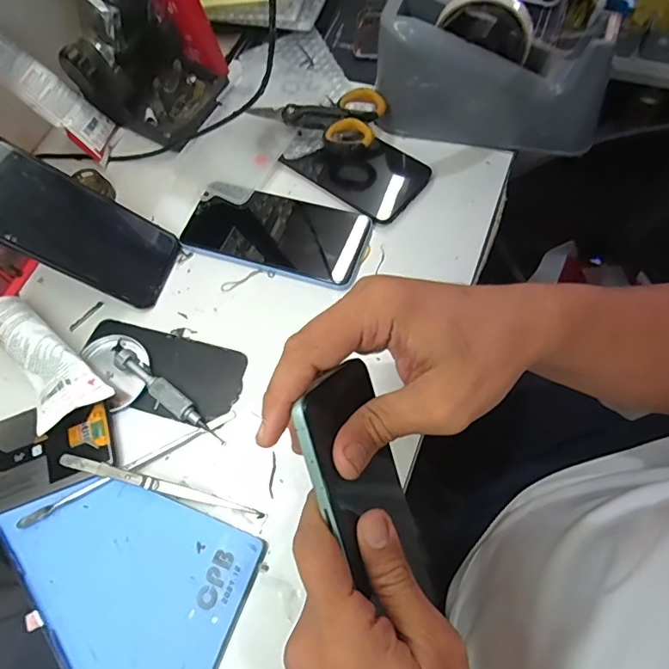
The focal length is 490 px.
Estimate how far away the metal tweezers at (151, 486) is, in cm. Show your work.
Edge pixels: (60, 458), (265, 516)
True size across the view: about 15.5 cm
Apparent size = sqrt((265 - 60)^2 + (516 - 458)^2) = 213 px
Depth = focal length * true size / apparent size = 490 * 15.5 / 213 = 35.7 cm
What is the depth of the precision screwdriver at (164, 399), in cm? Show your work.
Edge pixels: (113, 348), (223, 445)
True size across the view: about 11.6 cm
Apparent size = sqrt((223 - 113)^2 + (445 - 348)^2) = 147 px
Depth = focal length * true size / apparent size = 490 * 11.6 / 147 = 38.7 cm
